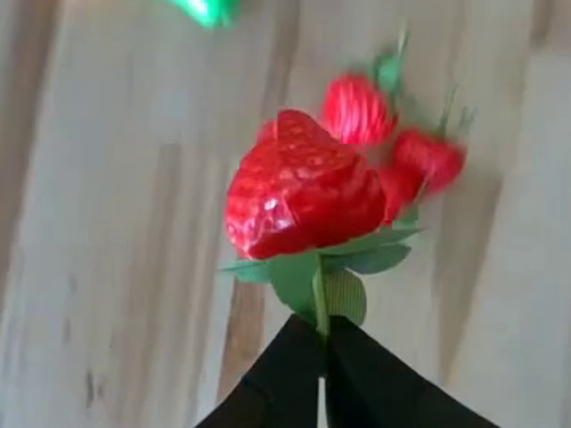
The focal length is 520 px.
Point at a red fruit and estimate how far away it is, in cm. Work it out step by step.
Position in the image: (305, 198)
Edge pixels: (259, 257), (344, 145)
Size in the image = √((344 − 259)² + (257 − 145)²) = 141 px
Real size ≈ 2.7 cm
Depth = focal length × real size ÷ size in the image = 520 × 2.7 ÷ 141 = 10.0 cm
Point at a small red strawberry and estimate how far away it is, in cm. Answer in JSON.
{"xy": [401, 181], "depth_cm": 21.7}
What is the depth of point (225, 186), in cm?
22.0
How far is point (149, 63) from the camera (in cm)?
21.3
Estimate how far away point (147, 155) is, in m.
0.212
